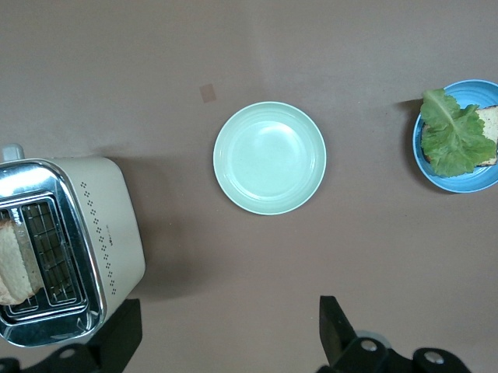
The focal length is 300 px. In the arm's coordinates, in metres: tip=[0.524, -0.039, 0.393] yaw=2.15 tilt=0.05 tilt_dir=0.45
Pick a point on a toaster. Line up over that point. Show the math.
Toaster: at (70, 202)
Spot straight below the gripper: (247, 193)
Error right in the image ~ -0.221 m
Error up in the image ~ 0.020 m (as if seen from straight overhead; perspective puts the point's pixel below the landing spot)
Image right, in the arm's axes = (cos(yaw), sin(yaw)) = (cos(2.15), sin(2.15)) = (-0.547, 0.837)
Image up, in the arm's axes = (-sin(yaw), cos(yaw)) = (-0.837, -0.547)
Move = error right * image right + error up * image up = -0.221 * (-0.547, 0.837) + 0.020 * (-0.837, -0.547) = (0.104, -0.196) m
New position = tip + move = (0.524, -0.039) + (0.104, -0.196) = (0.628, -0.235) m
Distance to move = sqrt(0.104**2 + (-0.196)**2) = 0.222 m
Lined up before the move (within 0.02 m)? 0.222 >= 0.02, so no
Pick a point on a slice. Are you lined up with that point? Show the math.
Slice: at (21, 281)
Spot straight below the gripper: (247, 193)
Error right in the image ~ -0.284 m
Error up in the image ~ -0.077 m
Image right, in the arm's axes = (cos(yaw), sin(yaw)) = (cos(2.15), sin(2.15)) = (-0.547, 0.837)
Image up, in the arm's axes = (-sin(yaw), cos(yaw)) = (-0.837, -0.547)
Move = error right * image right + error up * image up = -0.284 * (-0.547, 0.837) + (-0.077) * (-0.837, -0.547) = (0.220, -0.196) m
New position = tip + move = (0.524, -0.039) + (0.220, -0.196) = (0.744, -0.235) m
Distance to move = sqrt(0.220**2 + (-0.196)**2) = 0.295 m
Lined up (within 0.02 m)? 0.295 >= 0.02, so no
